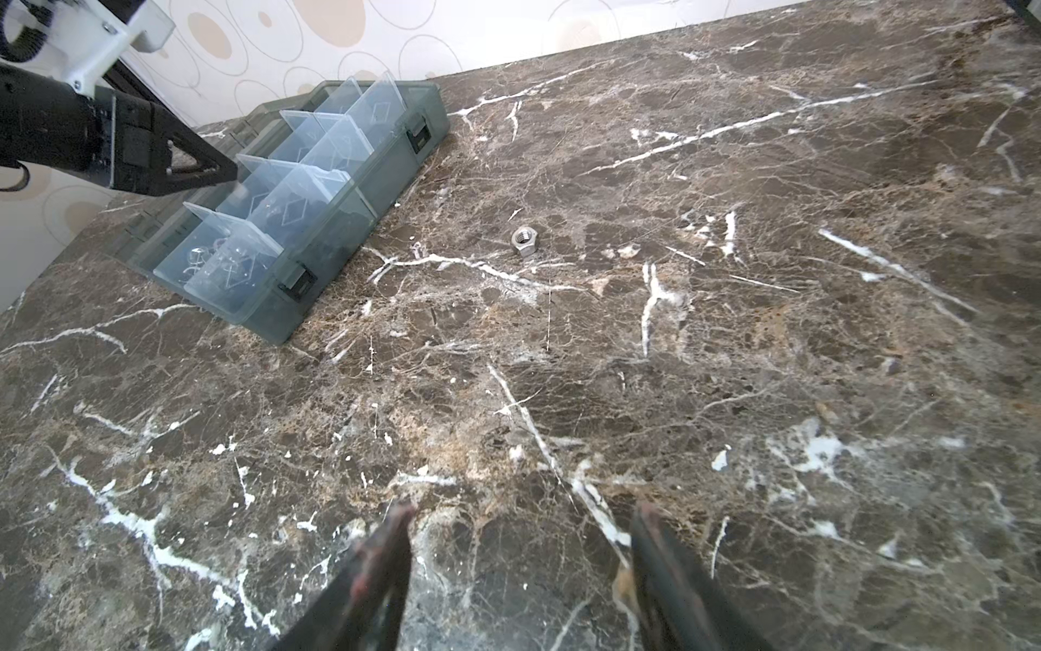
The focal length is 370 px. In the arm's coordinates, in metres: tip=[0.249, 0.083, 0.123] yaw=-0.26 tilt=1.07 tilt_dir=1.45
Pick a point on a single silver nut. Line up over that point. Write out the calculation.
Single silver nut: pixel (524, 240)
Where the gripper would land: (577, 558)
Error right in the picture ≈ -0.026 m
Error up in the picture ≈ 0.217 m
Picture right, in the arm's axes = (cos(yaw), sin(yaw)) = (cos(-0.26), sin(-0.26)) = (0.966, -0.257)
Picture up, in the arm's axes = (-sin(yaw), cos(yaw)) = (0.257, 0.966)
Move = error right · picture right + error up · picture up = -0.026 · (0.966, -0.257) + 0.217 · (0.257, 0.966) = (0.031, 0.216) m
Target = tip + move = (0.249, 0.083) + (0.031, 0.216) = (0.280, 0.299) m
Distance to move = √(0.031² + 0.216²) = 0.218 m
Lined up before moving (within 0.02 m)? 0.218 ≥ 0.02, so no
